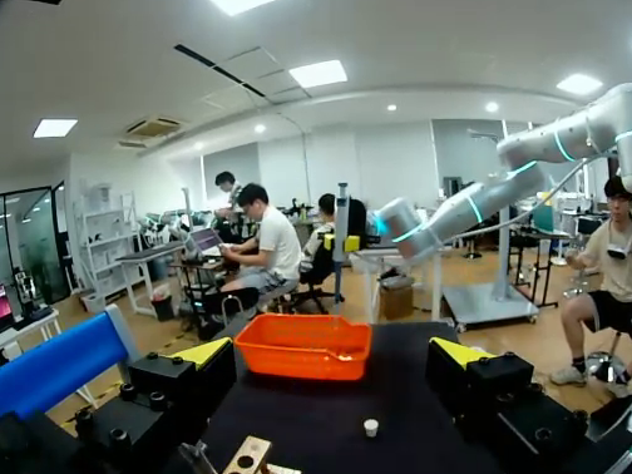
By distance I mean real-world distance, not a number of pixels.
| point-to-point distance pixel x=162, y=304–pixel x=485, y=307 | 10.7 ft. |
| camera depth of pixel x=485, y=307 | 6.3 ft. |
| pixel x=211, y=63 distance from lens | 6.8 ft. |
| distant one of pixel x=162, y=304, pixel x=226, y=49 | Pixel x=162, y=304. |
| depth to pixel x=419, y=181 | 16.2 ft. |
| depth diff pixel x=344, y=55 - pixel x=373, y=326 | 5.4 ft. |
